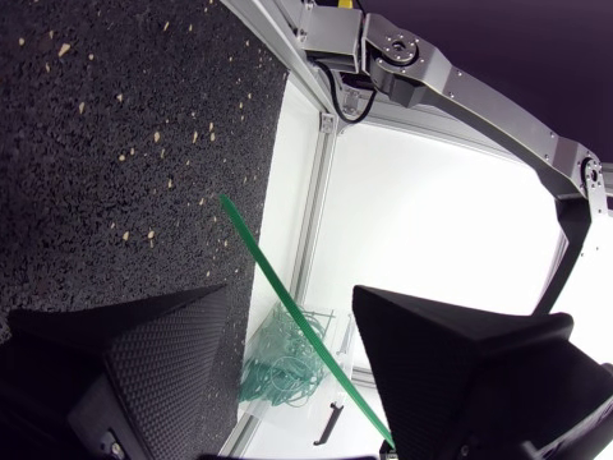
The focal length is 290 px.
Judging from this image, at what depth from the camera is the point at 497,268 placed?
0.663 metres

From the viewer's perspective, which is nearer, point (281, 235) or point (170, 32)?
point (170, 32)

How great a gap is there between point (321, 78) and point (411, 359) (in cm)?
40.1

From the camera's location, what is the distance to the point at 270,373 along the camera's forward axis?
1.394 feet

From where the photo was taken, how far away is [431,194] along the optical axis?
66.8cm

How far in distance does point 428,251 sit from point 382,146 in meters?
0.288

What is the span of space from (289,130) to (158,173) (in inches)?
11.98

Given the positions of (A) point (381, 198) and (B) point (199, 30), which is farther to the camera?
(A) point (381, 198)

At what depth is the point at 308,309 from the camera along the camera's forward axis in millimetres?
605

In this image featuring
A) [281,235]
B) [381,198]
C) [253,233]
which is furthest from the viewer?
[381,198]

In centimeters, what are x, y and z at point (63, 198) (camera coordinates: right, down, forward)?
(-9.9, -1.1, 8.8)

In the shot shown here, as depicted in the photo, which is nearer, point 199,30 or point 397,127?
point 199,30

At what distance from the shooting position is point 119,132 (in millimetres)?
110

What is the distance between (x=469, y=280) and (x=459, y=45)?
5.866 feet

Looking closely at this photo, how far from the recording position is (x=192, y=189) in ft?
0.621

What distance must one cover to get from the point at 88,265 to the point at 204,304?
2.83 inches

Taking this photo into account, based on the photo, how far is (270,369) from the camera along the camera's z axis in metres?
0.423

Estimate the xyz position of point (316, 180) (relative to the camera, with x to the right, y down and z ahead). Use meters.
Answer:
(0.023, -0.117, 0.688)

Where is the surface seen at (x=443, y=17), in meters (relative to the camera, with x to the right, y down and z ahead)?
(0.861, -1.278, 1.271)

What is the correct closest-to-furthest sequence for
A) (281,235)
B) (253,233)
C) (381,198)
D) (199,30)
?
1. (199,30)
2. (253,233)
3. (281,235)
4. (381,198)

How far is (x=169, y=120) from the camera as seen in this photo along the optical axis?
0.145 meters

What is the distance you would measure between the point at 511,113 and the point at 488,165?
0.427 meters

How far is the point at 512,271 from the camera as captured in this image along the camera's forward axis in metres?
0.653
